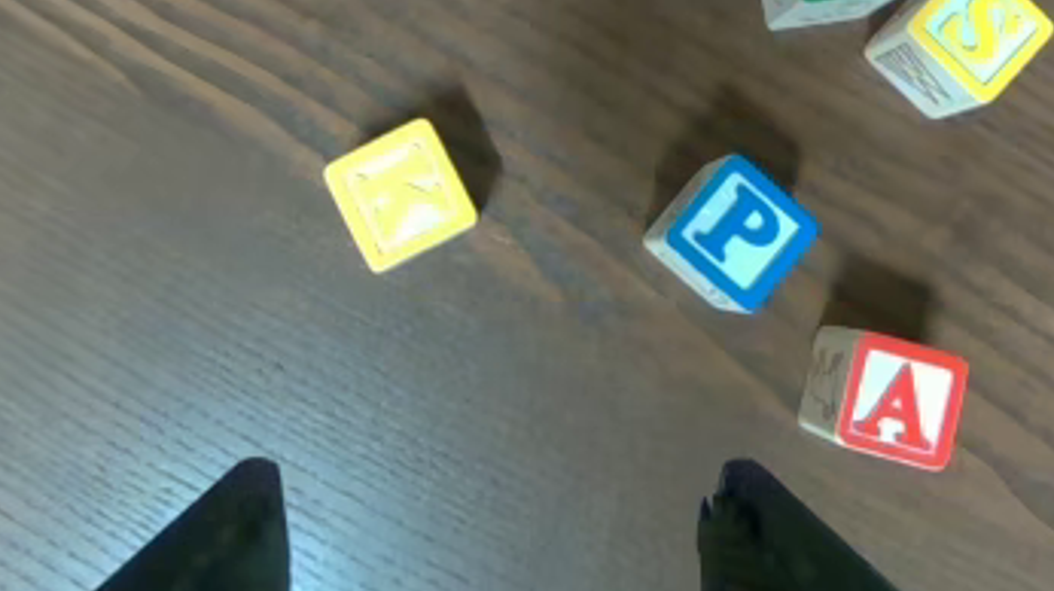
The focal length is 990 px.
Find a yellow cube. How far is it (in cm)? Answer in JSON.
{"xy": [397, 187], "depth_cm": 25.0}
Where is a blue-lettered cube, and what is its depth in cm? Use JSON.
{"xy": [735, 233], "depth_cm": 25.1}
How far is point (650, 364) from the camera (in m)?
0.277
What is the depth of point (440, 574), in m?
0.270
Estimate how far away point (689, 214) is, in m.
0.251
